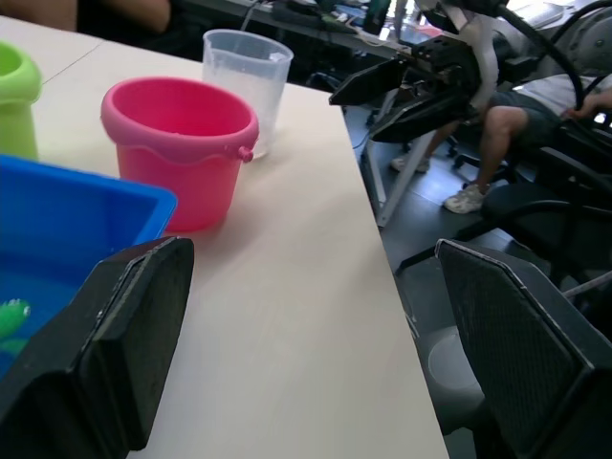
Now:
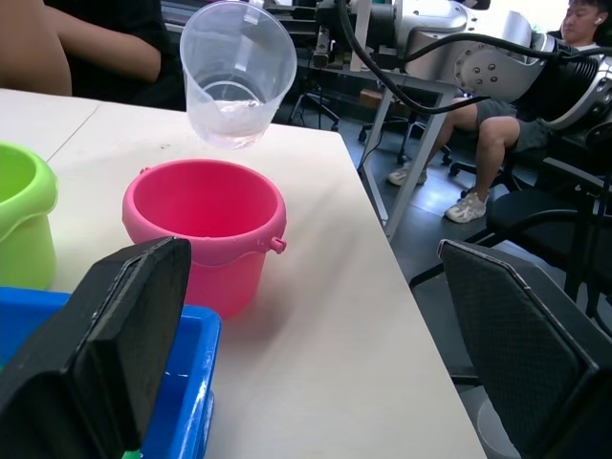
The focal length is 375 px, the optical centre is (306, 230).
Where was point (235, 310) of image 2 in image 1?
[205, 223]
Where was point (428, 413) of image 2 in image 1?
[375, 330]
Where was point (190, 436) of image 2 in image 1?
hidden
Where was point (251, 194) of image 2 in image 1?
[230, 117]
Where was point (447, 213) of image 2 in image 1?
[445, 203]
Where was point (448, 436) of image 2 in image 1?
[390, 350]
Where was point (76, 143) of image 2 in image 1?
[73, 72]
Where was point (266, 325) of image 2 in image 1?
[233, 241]
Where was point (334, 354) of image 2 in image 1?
[294, 272]
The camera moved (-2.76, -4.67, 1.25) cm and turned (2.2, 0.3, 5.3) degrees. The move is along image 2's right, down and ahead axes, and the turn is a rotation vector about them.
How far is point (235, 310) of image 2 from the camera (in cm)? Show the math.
Same point in image 1: (205, 223)
Lens distortion: small
Corrected for the turn = (205, 223) rotated by (-2.2, -0.3, -5.3) degrees = (203, 247)
Shift in y = 247 − 310 = -63 px
Pixels from centre = 247 − 230 = 17 px
Depth = (focal length × move down − pixels from centre × move ahead) ÷ shift = (375 × (-4.67) − 17 × 1.25) ÷ (-63) = (-1751.25 − 21.25) ÷ (-63) = -1772.5 ÷ (-63) = 28.1 cm
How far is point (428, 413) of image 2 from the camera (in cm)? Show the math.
Same point in image 1: (375, 330)
Lens distortion: small
Corrected for the turn = (375, 330) rotated by (-2.2, -0.3, -5.3) degrees = (383, 339)
Shift in y = 339 − 413 = -74 px
Pixels from centre = 339 − 230 = 109 px
Depth = (focal length × move down − pixels from centre × move ahead) ÷ shift = (375 × (-4.67) − 109 × 1.25) ÷ (-74) = (-1751.25 − 136.25) ÷ (-74) = -1887.5 ÷ (-74) = 25.5 cm
